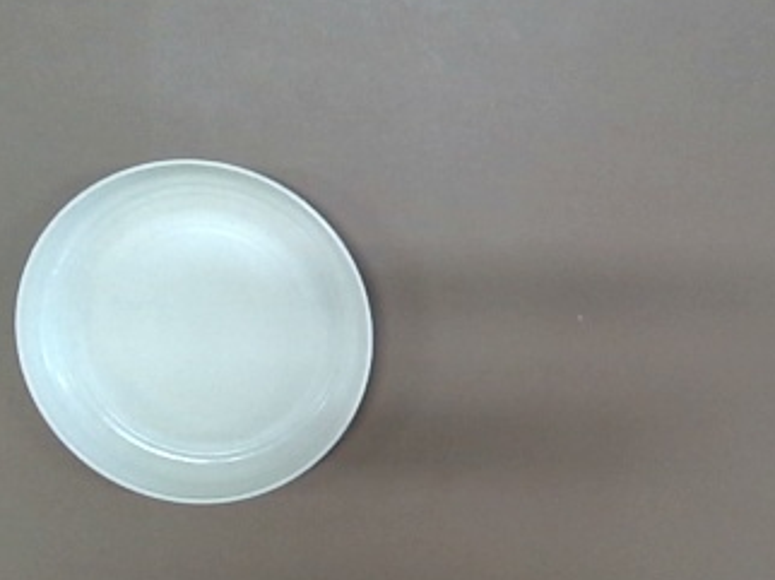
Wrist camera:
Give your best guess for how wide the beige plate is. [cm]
Close to 20.1 cm.
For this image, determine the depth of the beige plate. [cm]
The depth is 54.1 cm.
